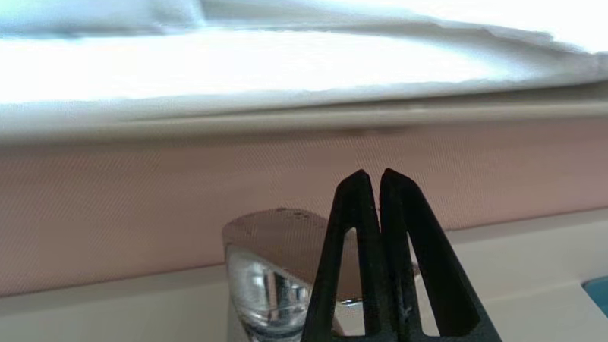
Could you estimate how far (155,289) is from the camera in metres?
0.28

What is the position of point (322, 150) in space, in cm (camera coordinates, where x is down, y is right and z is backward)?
(-1.1, 1.1, -27.3)

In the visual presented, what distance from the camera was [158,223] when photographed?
0.866 ft

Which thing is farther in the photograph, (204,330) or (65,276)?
(204,330)

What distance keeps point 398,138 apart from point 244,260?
12.4cm

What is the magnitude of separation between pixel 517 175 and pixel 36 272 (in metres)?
0.30

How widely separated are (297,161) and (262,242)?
0.220ft

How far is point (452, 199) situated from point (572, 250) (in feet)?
0.47

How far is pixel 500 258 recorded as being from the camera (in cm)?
36.7

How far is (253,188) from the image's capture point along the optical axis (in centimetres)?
27.1

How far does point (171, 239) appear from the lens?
0.899 feet

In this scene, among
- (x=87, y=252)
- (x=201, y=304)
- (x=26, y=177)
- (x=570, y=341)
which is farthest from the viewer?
(x=570, y=341)

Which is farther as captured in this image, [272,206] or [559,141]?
[559,141]

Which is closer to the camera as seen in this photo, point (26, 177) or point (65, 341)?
point (26, 177)

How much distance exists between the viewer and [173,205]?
0.26 m

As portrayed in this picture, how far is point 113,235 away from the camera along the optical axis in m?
0.26

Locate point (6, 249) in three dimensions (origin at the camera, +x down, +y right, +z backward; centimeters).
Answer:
(3.9, -14.5, -24.4)

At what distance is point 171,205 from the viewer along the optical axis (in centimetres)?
26.0

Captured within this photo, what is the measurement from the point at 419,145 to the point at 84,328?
0.22m

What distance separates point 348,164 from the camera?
0.933ft

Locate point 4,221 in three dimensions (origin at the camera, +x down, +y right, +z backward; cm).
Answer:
(2.4, -14.0, -23.5)

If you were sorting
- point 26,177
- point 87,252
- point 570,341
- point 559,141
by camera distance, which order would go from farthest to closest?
point 570,341 → point 559,141 → point 87,252 → point 26,177

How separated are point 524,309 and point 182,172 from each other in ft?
1.00
